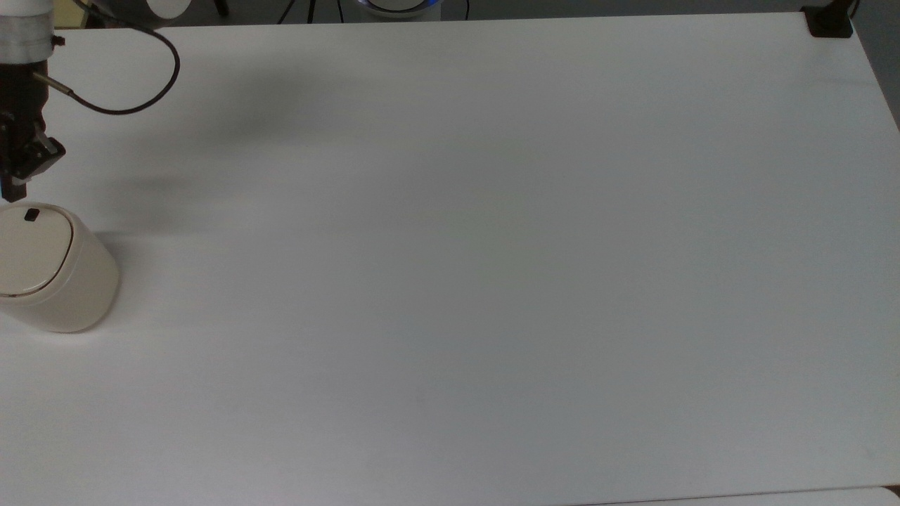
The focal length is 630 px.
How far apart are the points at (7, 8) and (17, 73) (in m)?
0.067
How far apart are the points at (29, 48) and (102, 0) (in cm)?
8.3
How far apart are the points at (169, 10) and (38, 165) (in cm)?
22.3
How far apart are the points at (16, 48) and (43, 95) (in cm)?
6.6
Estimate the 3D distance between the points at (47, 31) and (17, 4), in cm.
4.1
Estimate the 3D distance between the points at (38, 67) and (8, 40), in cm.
4.9
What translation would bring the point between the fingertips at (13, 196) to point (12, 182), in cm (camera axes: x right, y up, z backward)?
1.3, 1.4, 2.0
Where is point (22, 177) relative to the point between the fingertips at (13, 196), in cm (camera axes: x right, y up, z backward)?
3.7, 1.7, 3.9
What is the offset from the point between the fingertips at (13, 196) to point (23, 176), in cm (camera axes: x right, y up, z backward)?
3.9, 1.8, 4.0
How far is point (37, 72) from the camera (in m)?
0.629
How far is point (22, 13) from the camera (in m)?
0.582
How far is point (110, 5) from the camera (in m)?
0.598
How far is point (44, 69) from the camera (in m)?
0.639
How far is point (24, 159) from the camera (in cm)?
69.6
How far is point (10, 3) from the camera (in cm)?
56.7
